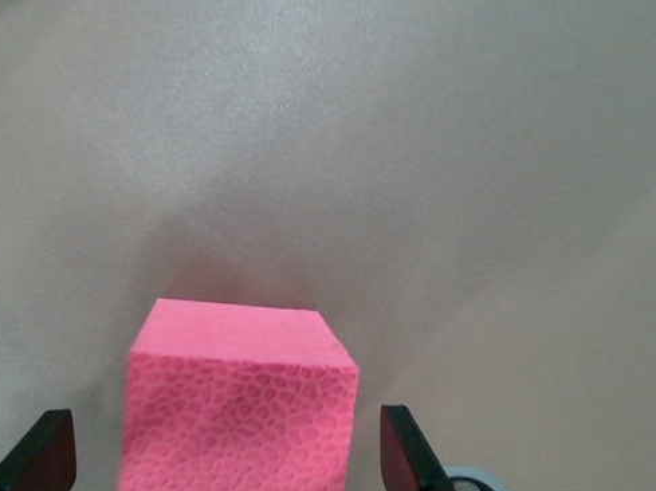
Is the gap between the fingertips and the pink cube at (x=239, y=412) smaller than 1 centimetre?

no

